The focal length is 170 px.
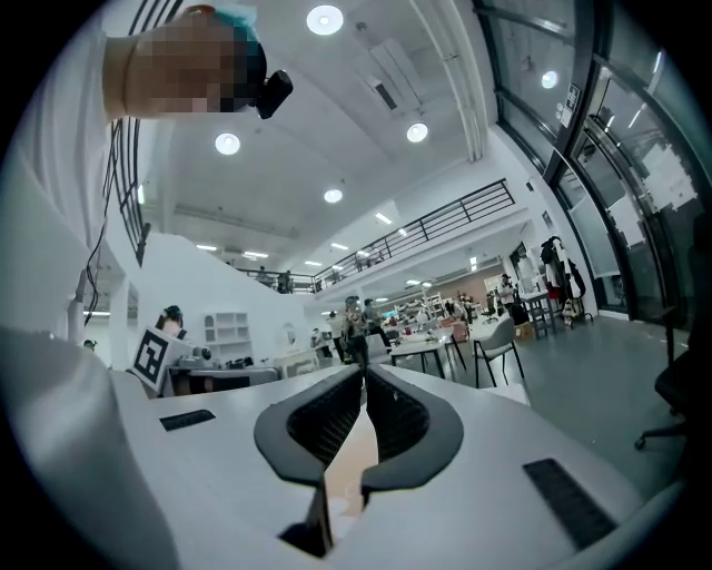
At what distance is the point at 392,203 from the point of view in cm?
585.1

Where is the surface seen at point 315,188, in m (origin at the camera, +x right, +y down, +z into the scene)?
(-1.651, -3.166, 5.070)

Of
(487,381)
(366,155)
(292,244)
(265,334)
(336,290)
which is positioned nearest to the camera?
(487,381)

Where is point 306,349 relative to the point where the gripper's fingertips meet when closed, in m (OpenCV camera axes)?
(-1.581, 1.751, 4.164)

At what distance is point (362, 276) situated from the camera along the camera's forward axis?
5363 millimetres

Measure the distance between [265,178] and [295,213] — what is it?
6.089 feet

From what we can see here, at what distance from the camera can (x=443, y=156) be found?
390.7 cm

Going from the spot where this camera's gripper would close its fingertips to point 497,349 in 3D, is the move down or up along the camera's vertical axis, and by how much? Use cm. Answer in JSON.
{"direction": "down", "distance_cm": 69.2}

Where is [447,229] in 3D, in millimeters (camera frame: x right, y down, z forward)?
(2290, -1467, 4238)

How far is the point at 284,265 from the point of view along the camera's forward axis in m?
8.411

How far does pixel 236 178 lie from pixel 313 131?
266.2cm

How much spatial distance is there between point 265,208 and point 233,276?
328.5 centimetres

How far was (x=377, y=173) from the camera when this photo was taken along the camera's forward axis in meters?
4.942

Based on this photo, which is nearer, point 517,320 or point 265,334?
point 517,320

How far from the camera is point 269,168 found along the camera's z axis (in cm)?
389.7

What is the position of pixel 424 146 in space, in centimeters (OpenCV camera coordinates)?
(178.5, -409.0, 403.8)

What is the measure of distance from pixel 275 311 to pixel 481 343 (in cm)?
429.0

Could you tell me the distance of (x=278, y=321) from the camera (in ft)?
12.910

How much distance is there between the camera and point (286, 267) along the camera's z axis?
27.539ft

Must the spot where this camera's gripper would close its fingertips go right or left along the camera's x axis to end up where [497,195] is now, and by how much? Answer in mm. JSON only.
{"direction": "right", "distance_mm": 3453}

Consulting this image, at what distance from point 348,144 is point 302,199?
99.34 inches

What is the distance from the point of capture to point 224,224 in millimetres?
5081

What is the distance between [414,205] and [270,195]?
4.690 metres

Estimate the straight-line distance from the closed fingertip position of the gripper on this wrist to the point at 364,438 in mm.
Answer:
643

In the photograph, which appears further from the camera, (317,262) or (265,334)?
(317,262)

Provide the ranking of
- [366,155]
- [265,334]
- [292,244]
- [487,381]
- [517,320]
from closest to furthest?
[487,381]
[517,320]
[265,334]
[366,155]
[292,244]
